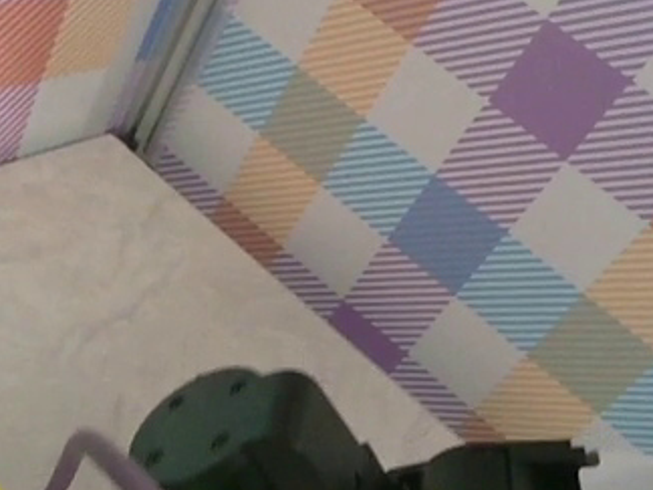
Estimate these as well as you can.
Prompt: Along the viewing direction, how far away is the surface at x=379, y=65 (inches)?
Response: 29.4

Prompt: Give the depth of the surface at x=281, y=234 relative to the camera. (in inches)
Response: 33.8

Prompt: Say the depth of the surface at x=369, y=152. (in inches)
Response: 30.7

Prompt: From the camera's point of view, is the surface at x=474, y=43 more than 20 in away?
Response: yes

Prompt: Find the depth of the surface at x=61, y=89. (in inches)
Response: 28.7

